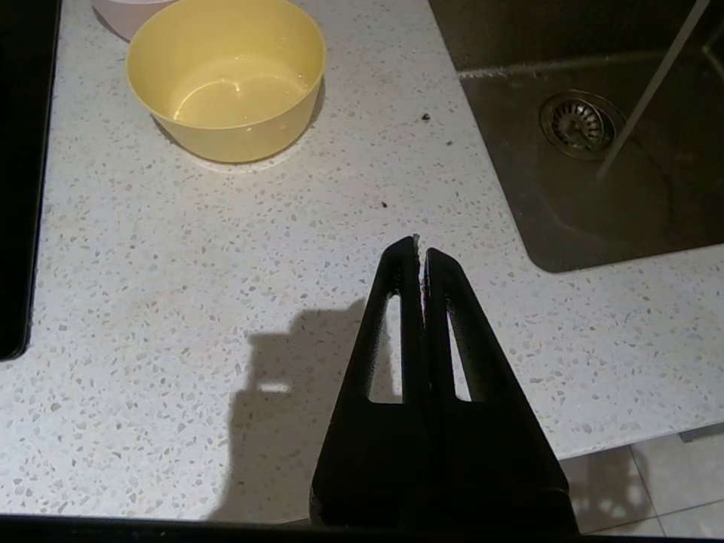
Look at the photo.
3D dist point (23, 37) to point (278, 188) - 8.6 in
point (668, 300) camera depth - 11.4 in
point (23, 37) depth (from camera) - 13.7 in
point (278, 188) camera range - 12.1 in
depth reading for point (231, 346) - 10.4 in
farther item, point (408, 97) vs point (496, 82) - point (496, 82)
